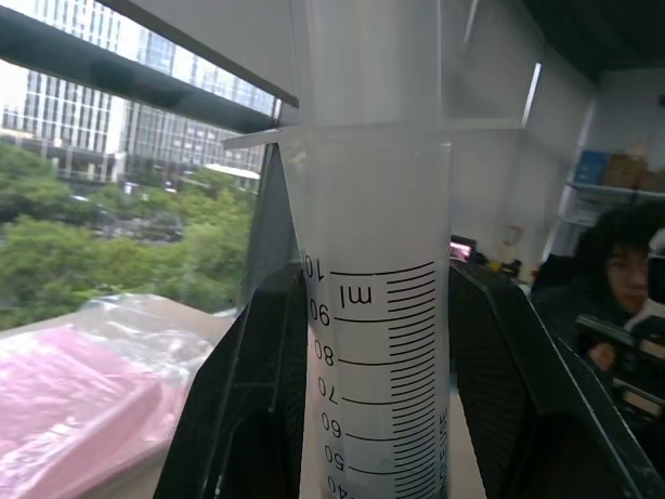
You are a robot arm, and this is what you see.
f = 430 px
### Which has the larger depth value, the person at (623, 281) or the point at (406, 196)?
The person at (623, 281)

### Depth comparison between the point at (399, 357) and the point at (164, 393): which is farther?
The point at (164, 393)

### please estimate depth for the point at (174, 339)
53.4 cm

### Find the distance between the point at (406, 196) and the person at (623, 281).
97.6 cm

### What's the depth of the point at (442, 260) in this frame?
8.6 cm

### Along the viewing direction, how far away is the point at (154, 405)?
40.7 cm

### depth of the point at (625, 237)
88.9 cm

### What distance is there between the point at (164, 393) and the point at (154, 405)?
2.3 cm

